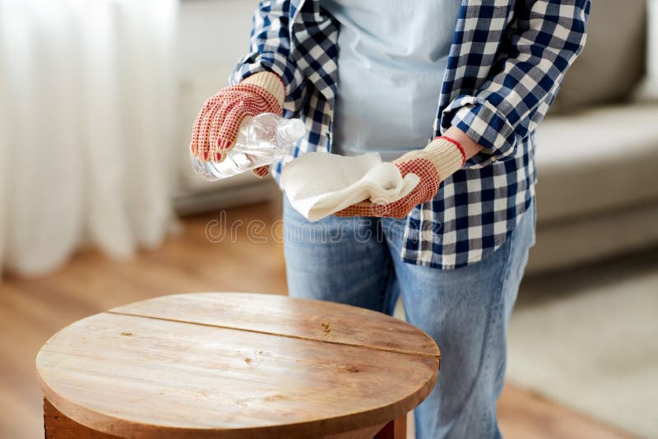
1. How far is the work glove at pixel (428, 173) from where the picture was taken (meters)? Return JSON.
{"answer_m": 1.748}
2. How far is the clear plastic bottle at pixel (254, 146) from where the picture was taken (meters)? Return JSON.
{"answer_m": 1.863}
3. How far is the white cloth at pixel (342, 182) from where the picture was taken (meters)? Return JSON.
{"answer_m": 1.788}
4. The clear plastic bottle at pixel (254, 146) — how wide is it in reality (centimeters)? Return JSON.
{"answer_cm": 6.5}
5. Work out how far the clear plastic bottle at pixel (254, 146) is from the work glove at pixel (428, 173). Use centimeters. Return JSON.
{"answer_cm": 28.1}
